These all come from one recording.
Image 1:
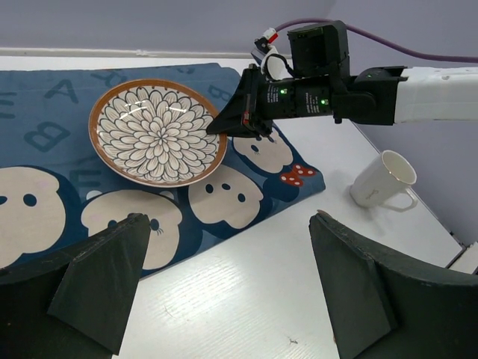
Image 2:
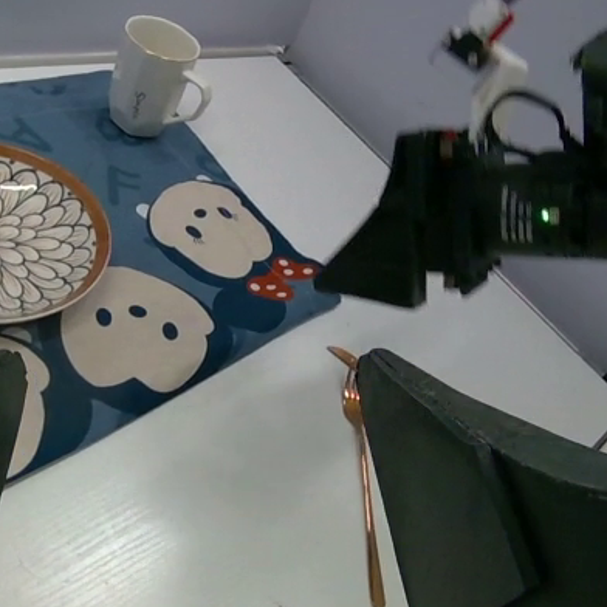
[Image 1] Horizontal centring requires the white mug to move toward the left.
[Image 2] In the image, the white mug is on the left.
